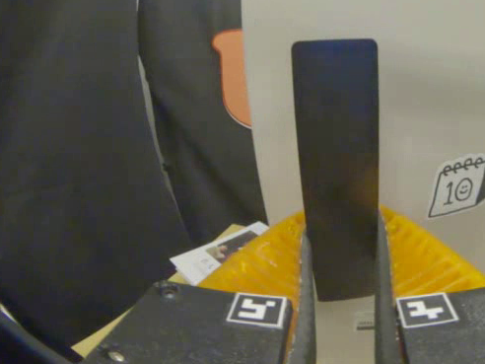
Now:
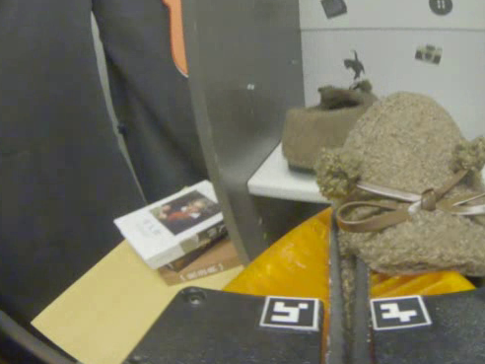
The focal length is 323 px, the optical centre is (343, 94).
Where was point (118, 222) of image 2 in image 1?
[175, 260]
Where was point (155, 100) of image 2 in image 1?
[204, 142]
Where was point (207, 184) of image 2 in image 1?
[261, 226]
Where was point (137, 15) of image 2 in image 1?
[185, 58]
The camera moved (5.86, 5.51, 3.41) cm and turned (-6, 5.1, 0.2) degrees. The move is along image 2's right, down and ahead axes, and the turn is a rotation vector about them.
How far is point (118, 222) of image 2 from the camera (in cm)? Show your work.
Same point in image 1: (175, 260)
Lens distortion: too large to triangulate
Depth by eye ~ 47.6 cm
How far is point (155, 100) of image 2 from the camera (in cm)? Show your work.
Same point in image 1: (204, 142)
Lens distortion: too large to triangulate
Depth by eye ~ 83.8 cm
